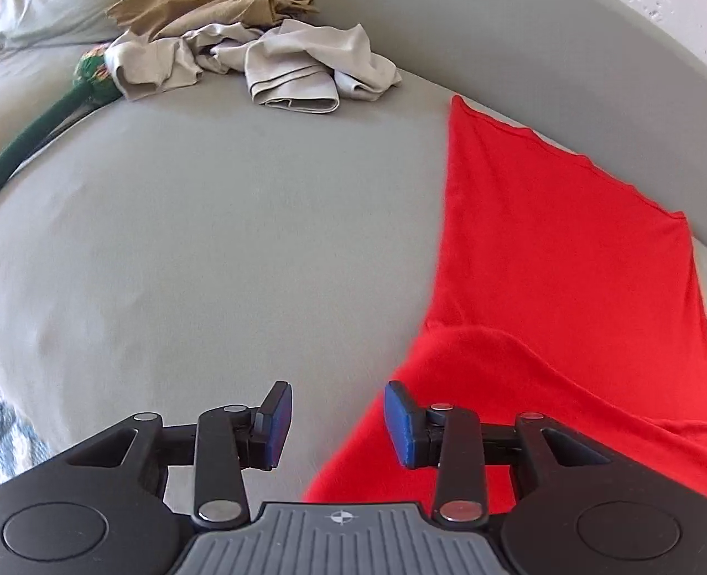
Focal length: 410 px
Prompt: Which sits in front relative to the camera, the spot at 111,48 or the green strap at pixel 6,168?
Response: Looks like the green strap at pixel 6,168.

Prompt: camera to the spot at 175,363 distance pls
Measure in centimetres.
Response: It's about 21.0 cm away.

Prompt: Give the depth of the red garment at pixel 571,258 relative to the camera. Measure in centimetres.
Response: About 36.1 cm.

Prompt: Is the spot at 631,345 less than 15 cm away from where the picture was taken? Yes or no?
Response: No.

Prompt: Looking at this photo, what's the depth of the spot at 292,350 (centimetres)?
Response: Maybe 23.6 cm.

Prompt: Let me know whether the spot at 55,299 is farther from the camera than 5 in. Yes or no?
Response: Yes.

